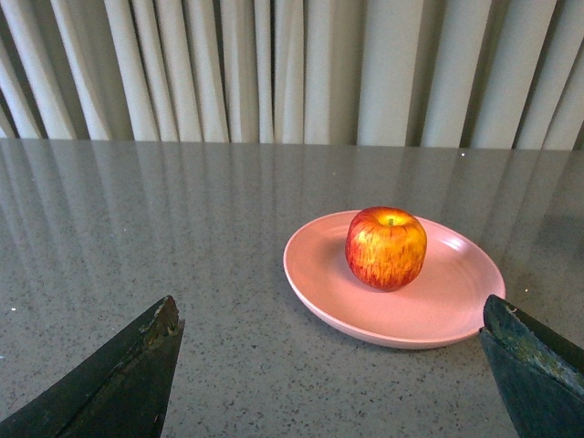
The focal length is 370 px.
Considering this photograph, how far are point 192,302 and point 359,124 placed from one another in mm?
545

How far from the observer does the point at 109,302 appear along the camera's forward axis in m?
0.322

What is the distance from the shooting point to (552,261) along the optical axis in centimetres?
39.3

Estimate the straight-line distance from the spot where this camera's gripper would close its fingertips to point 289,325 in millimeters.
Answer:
209

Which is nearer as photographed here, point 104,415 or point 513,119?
point 104,415

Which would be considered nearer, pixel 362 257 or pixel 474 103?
pixel 362 257

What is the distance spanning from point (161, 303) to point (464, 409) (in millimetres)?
232

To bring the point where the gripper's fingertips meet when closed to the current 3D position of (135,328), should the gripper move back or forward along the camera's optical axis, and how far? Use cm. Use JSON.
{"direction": "back", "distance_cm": 2.0}

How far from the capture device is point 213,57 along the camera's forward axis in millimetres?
646

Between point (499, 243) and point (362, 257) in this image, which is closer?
point (362, 257)

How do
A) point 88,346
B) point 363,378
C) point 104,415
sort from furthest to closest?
point 88,346, point 363,378, point 104,415

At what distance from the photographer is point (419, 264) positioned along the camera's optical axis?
315mm

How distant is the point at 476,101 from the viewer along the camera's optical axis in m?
0.707

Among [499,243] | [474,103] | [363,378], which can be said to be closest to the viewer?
[363,378]

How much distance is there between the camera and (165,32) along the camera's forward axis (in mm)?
621

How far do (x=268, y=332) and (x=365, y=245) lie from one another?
0.353 feet

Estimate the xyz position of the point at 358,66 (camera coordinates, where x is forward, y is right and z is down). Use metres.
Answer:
(0.684, 0.125, -0.298)

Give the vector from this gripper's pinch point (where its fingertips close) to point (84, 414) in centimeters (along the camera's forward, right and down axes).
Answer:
(-4.0, -4.4, 1.1)

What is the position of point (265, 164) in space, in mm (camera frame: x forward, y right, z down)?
(633, -46, -103)

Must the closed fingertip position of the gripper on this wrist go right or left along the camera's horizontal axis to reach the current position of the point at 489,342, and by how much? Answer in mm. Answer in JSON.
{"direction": "right", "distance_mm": 43}

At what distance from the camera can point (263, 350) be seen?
0.909 feet

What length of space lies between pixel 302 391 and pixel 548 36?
732 mm

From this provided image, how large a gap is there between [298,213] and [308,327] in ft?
0.669

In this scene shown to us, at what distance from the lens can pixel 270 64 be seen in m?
0.652

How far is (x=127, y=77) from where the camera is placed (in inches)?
26.24

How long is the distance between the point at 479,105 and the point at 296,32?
385mm

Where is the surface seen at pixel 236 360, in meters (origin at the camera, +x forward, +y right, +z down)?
(0.268, -0.041, 0.101)
